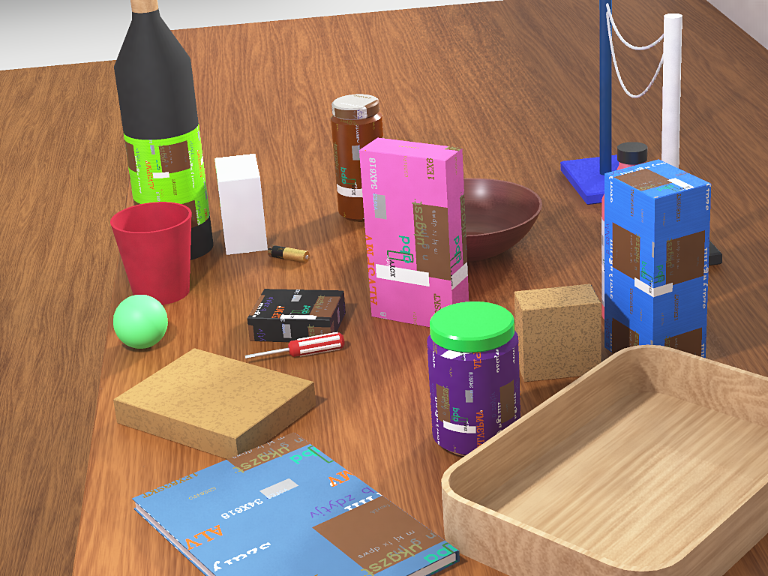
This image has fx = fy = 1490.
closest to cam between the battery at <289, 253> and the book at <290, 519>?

The book

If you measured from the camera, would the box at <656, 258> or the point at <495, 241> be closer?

The box at <656, 258>

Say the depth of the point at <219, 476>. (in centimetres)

131 cm

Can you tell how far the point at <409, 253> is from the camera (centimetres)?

154 cm

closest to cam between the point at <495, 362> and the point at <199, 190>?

The point at <495, 362>

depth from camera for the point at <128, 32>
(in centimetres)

168 cm

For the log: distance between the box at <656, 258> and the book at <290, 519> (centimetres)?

42 cm

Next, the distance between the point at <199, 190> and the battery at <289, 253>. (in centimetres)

13 cm

